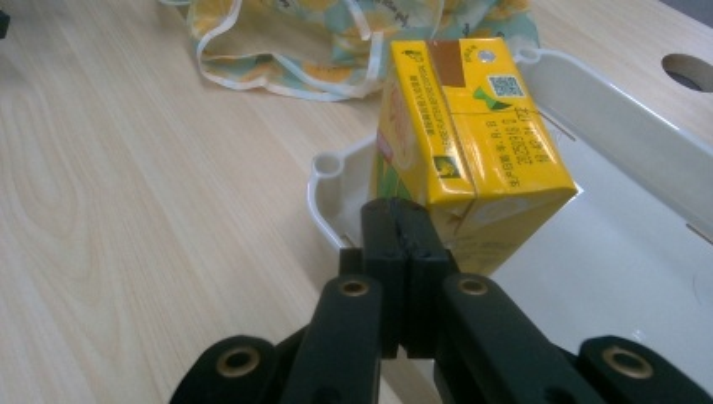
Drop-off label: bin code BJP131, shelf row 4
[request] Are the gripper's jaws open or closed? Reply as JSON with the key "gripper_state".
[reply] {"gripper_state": "closed"}
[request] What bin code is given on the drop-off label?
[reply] Bin code BJP131
[request] In terms of distance to the camera, which is greater: the yellow juice carton @ column 466, row 133 or the point at column 656, row 234?
[reply] The point at column 656, row 234 is more distant.
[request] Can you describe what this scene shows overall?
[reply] A black gripper is reaching toward a yellow drink carton that sits at the corner of a white tray. The tray is on a light wood-grain table, and a piece of patterned material with white edging lies behind it.
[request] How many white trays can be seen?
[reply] There is one white tray.
[request] Estimate the distance between the camera and the point at column 96, row 221.
[reply] I'd estimate 20.1 centimetres.
